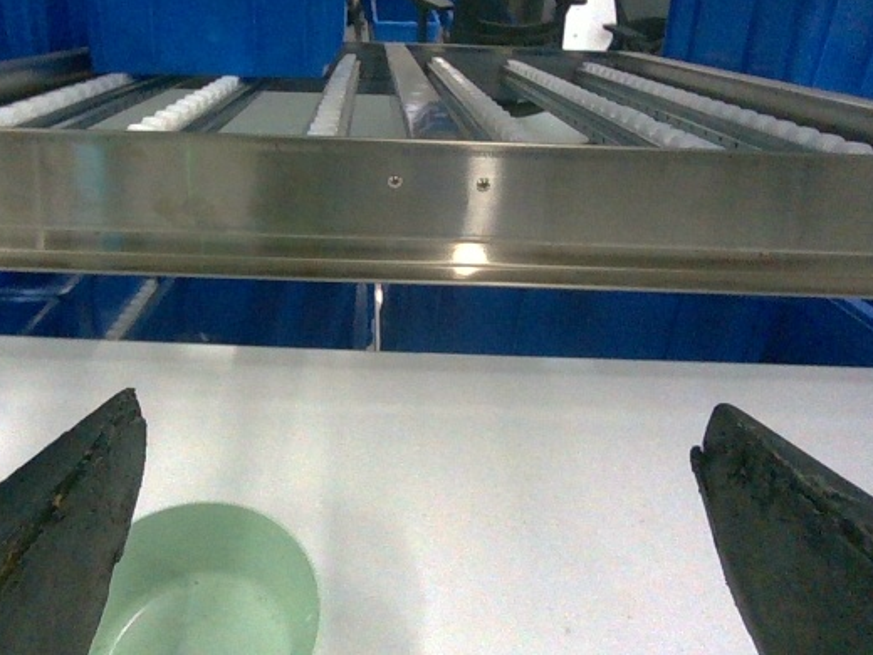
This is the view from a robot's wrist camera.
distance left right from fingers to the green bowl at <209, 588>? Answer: 0.094 m left.
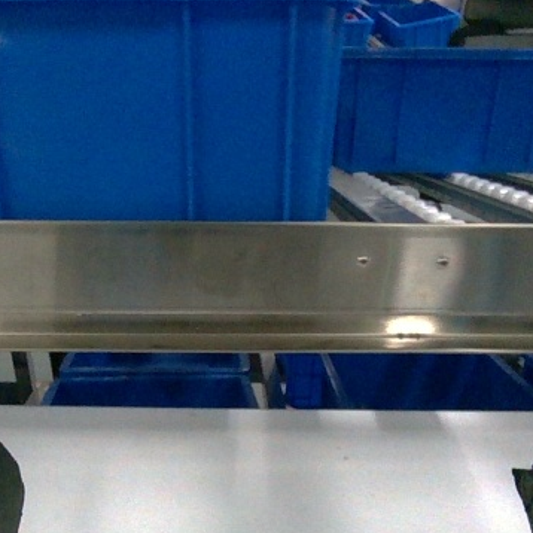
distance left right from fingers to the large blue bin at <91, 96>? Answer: 0.095 m left.
